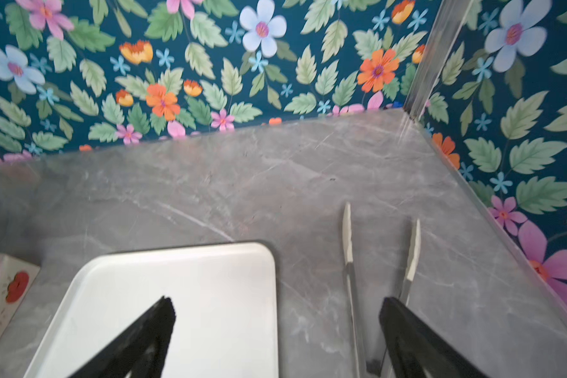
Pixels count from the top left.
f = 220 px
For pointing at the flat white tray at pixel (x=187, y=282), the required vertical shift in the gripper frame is down.
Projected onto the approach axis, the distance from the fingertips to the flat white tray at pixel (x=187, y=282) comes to 16 centimeters.
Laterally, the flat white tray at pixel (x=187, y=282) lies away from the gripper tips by 12 centimeters left.
